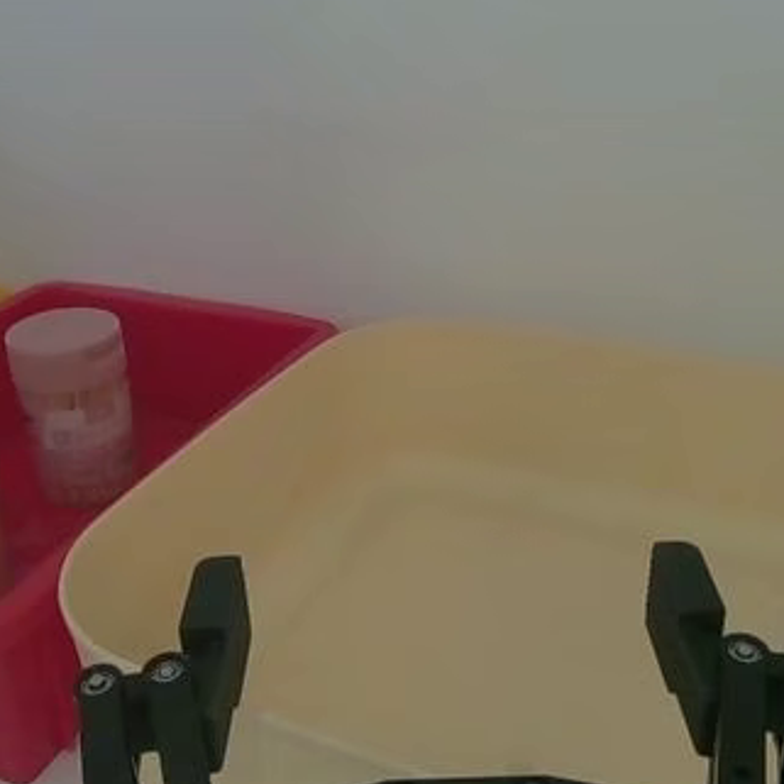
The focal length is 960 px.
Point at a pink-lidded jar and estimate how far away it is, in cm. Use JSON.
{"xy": [67, 352], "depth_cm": 40.8}
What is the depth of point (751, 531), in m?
0.42
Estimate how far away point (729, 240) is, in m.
0.42
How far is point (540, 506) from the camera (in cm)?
44.7
